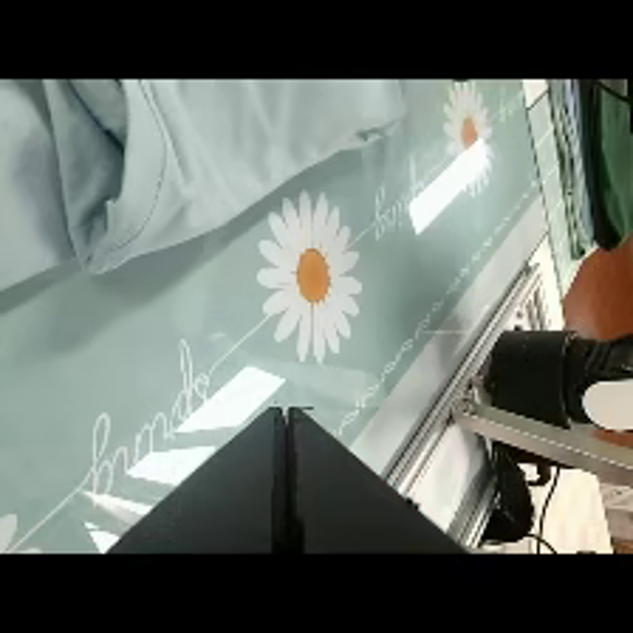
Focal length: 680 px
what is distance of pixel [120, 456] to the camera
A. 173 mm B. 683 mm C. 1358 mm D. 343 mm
D
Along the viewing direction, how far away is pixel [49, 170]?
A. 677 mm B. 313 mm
B
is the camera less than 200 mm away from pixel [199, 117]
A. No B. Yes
A
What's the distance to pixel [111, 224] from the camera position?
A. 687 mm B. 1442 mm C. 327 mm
C
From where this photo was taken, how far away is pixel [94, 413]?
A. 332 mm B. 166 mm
A
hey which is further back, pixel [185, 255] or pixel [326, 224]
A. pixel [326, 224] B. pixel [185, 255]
A
